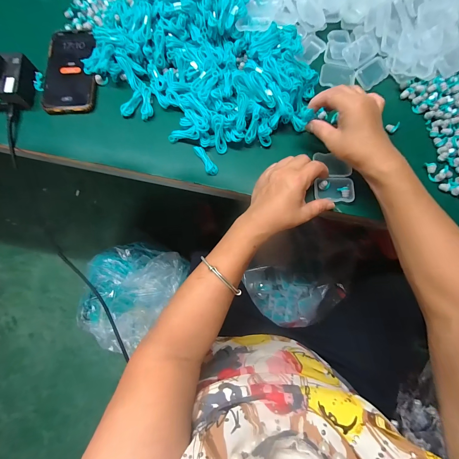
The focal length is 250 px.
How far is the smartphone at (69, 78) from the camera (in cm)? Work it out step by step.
Edges: (69, 31), (69, 113)
Real span across the line of sight ~ 13.5 cm
Span in the image = 113 - 31 = 82 px
Distance = focal length * real span / span in the image = 250 * 13.5 / 82 = 41.2 cm
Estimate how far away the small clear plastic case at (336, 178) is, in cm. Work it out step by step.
Edges: (333, 154), (333, 202)
Real span across the line of sight ~ 7.0 cm
Span in the image = 202 - 154 = 48 px
Distance = focal length * real span / span in the image = 250 * 7.0 / 48 = 36.5 cm
